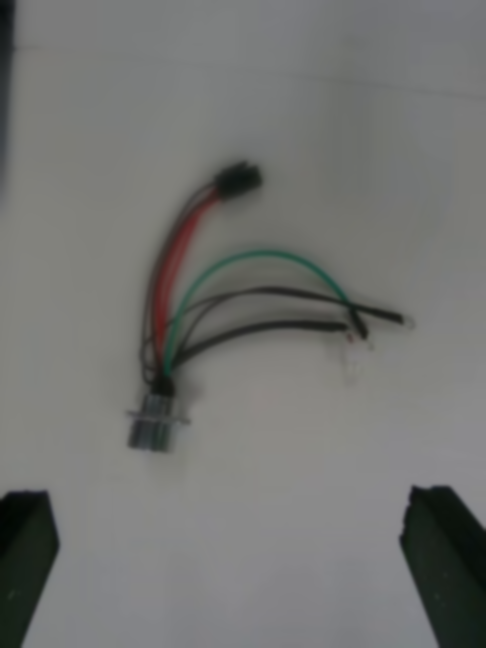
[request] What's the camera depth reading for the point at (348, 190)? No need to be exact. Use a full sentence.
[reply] The depth of the point at (348, 190) is 9 in.
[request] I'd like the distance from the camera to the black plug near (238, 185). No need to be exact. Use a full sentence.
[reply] Relative to the camera, the black plug near (238, 185) sits at a depth of 8 in.
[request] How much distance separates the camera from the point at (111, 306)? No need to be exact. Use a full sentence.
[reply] The estimated depth of the point at (111, 306) from the camera is 9 in.
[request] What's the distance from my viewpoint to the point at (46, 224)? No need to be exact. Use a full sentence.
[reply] Looking through the camera, the point at (46, 224) is about 9 in away.
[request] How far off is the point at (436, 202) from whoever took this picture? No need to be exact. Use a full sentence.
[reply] The estimated depth of the point at (436, 202) from the camera is 9 in.
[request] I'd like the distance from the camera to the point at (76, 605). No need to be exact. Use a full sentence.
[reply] Relative to the camera, the point at (76, 605) sits at a depth of 10 in.
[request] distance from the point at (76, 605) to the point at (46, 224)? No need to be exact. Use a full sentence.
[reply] The straight-line distance between the point at (76, 605) and the point at (46, 224) is 9 in.
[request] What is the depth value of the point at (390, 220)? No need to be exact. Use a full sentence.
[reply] Relative to the camera, the point at (390, 220) sits at a depth of 9 in.
